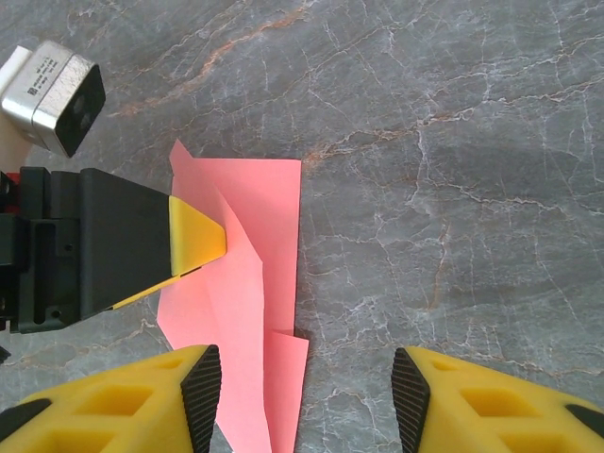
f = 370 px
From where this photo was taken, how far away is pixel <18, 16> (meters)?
Looks like 0.379 meters.
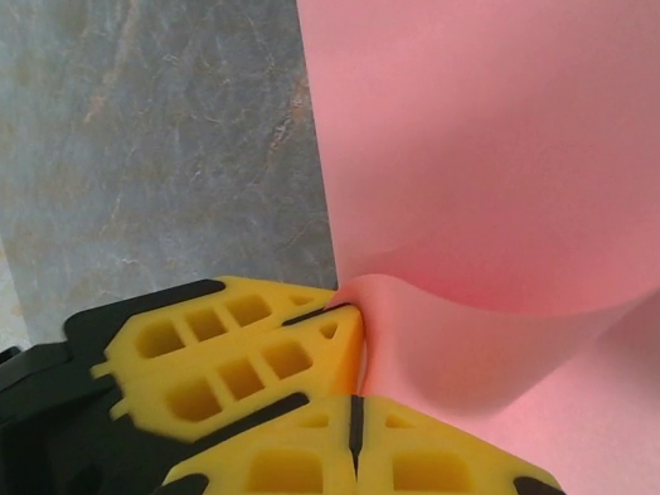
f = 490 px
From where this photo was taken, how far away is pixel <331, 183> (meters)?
Looks like 0.140 meters.
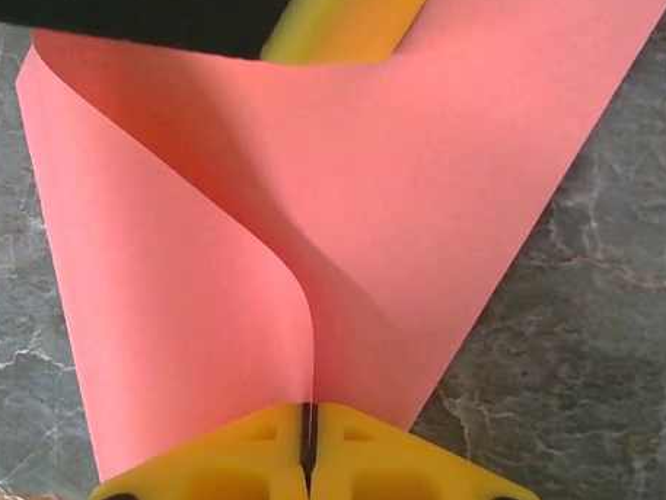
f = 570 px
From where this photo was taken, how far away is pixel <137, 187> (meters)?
Looks like 0.098 meters.
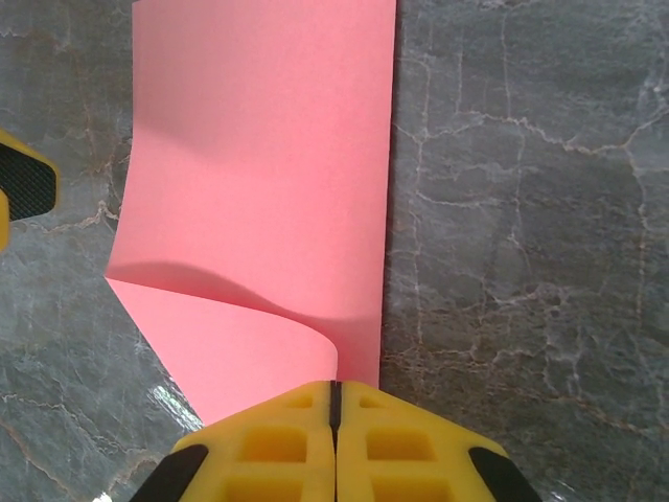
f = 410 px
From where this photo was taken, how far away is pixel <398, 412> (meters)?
Looks like 0.075 meters.
